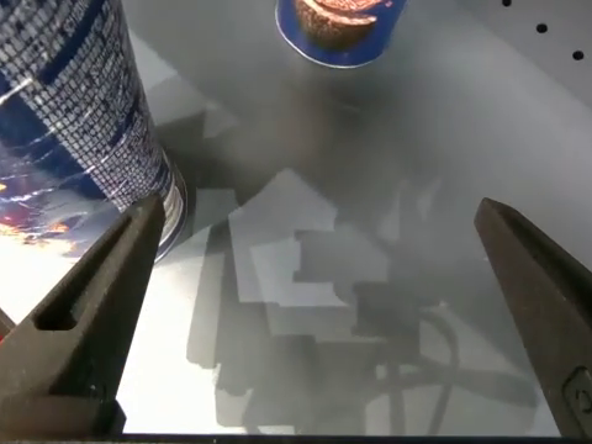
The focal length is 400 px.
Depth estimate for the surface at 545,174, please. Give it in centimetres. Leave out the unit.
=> 23.6
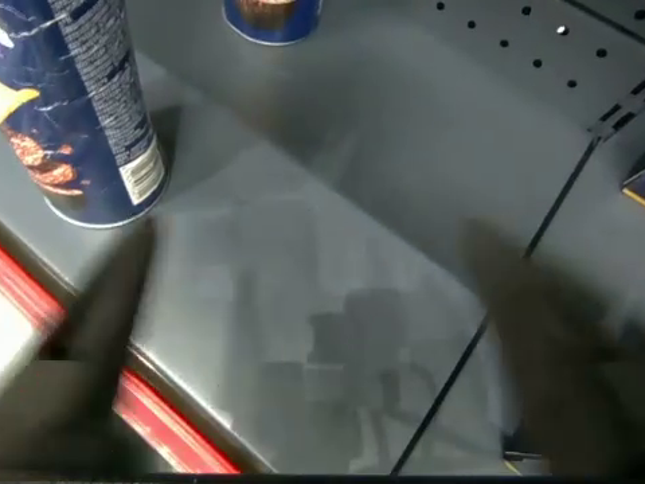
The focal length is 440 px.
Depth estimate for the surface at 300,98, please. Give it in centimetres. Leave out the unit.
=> 29.2
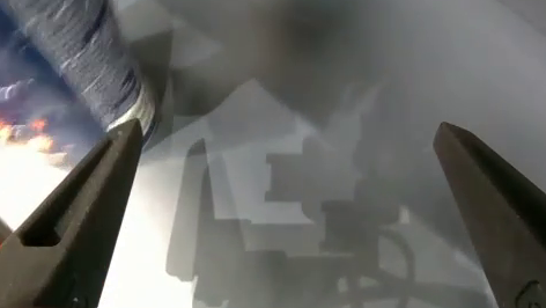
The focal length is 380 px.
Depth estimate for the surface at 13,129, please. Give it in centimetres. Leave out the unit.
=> 12.3
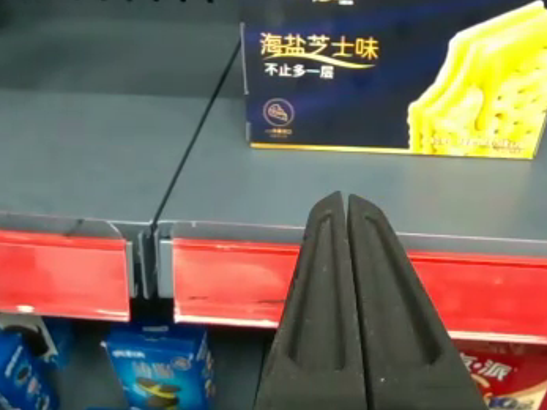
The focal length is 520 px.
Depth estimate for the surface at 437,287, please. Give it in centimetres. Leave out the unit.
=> 23.7
